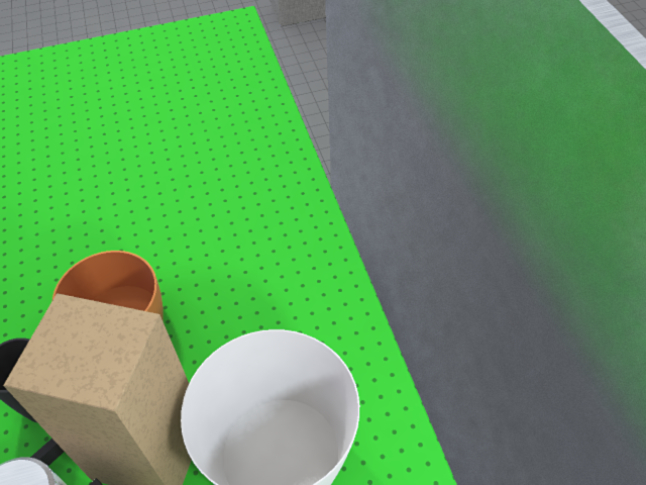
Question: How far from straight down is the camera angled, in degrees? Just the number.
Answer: 38

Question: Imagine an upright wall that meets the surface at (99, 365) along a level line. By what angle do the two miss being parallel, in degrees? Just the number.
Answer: 90

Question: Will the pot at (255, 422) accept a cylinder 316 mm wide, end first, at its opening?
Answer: nope

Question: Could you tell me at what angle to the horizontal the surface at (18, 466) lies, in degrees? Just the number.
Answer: 1

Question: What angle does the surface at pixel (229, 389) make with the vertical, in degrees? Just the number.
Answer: 10

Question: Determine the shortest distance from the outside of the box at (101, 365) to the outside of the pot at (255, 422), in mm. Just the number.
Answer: 9

